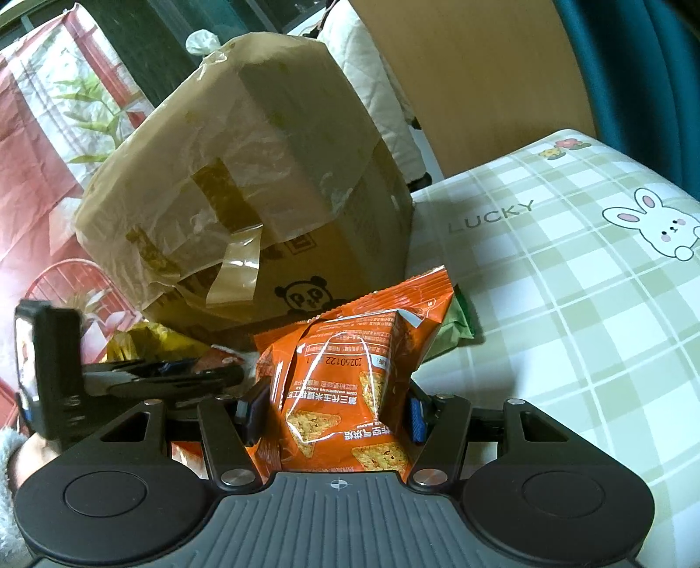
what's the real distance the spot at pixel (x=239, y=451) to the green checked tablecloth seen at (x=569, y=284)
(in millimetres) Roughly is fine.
About 214mm apart.
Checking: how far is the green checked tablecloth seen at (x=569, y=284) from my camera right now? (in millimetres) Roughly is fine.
177mm from the camera.
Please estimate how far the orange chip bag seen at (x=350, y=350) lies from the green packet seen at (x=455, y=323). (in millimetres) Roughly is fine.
It comes to 114mm.
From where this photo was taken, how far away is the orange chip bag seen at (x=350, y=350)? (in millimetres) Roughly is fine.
Close to 108mm.
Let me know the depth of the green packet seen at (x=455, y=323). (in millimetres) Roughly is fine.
Maybe 197mm.
